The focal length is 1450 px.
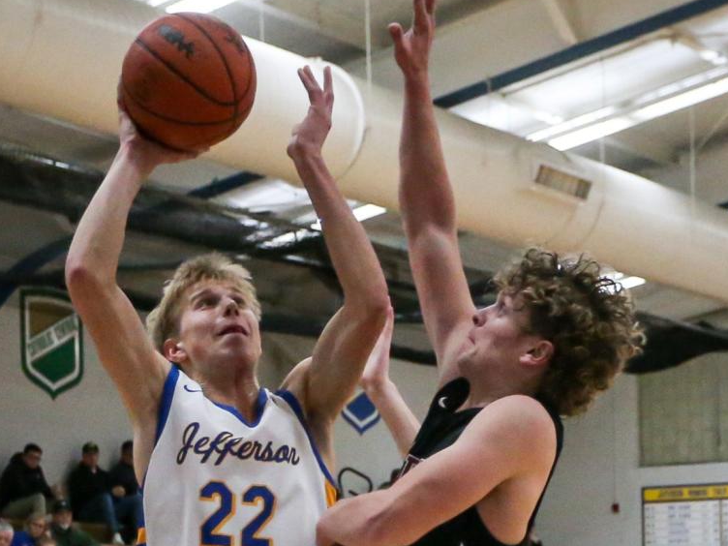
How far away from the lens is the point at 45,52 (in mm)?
7947

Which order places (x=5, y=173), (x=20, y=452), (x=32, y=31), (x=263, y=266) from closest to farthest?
(x=32, y=31), (x=5, y=173), (x=263, y=266), (x=20, y=452)

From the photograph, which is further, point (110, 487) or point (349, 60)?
point (110, 487)

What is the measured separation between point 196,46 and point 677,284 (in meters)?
10.4

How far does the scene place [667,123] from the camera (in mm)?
15561

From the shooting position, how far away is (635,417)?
70.9 feet

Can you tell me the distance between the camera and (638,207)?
12.5 m

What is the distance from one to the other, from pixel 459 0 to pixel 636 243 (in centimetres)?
256

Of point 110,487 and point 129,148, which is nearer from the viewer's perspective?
point 129,148

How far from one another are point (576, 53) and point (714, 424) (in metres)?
10.1

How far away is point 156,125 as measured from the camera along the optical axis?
323cm

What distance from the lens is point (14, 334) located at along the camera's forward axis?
52.8 ft

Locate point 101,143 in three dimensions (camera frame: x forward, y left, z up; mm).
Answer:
(13874, 2527, 1243)

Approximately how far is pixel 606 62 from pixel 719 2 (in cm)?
185

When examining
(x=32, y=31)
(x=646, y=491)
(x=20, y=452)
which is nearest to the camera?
(x=32, y=31)

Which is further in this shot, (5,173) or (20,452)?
(20,452)

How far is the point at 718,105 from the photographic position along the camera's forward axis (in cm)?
1527

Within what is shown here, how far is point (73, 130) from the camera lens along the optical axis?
13.5 m

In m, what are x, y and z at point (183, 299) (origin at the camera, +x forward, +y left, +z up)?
(3.53, 0.44, -0.06)

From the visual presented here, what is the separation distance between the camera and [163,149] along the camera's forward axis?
325 centimetres

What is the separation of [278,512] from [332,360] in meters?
0.40

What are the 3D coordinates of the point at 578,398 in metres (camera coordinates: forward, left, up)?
(3.13, -0.46, -0.27)

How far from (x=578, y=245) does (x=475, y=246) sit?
5246 mm
